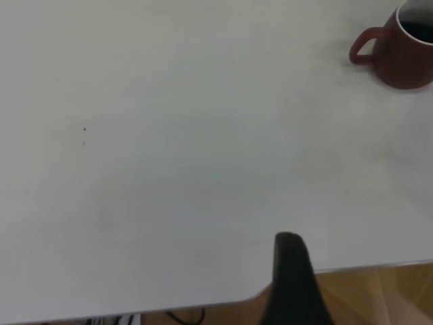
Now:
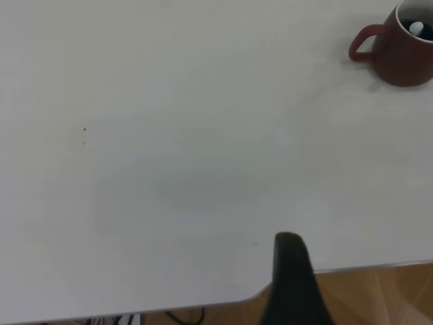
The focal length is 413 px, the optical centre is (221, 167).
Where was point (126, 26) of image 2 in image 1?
[128, 28]
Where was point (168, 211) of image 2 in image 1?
[170, 212]
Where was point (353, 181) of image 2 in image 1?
[353, 183]
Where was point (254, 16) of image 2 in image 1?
[256, 18]
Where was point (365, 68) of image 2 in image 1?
[365, 70]
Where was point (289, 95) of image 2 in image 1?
[290, 97]
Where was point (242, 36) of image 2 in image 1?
[244, 38]
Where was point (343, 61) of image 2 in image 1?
[344, 64]
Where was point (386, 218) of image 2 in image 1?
[386, 219]
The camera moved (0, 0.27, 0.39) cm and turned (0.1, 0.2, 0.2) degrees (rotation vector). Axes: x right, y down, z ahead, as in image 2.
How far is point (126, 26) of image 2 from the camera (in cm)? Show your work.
In image 1: (128, 28)
Lens distortion: small
Corrected for the turn = (128, 28) rotated by (-0.1, -0.2, -0.2) degrees = (126, 29)
Disparity in y = 29 - 26 = 3 px, too small to triangulate
Depth ~ 59.9 cm
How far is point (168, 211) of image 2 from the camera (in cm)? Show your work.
In image 1: (170, 212)
Lens distortion: small
Corrected for the turn = (170, 212) rotated by (-0.1, -0.2, -0.2) degrees = (169, 213)
Disparity in y = 213 - 211 = 2 px, too small to triangulate
Depth ~ 47.7 cm
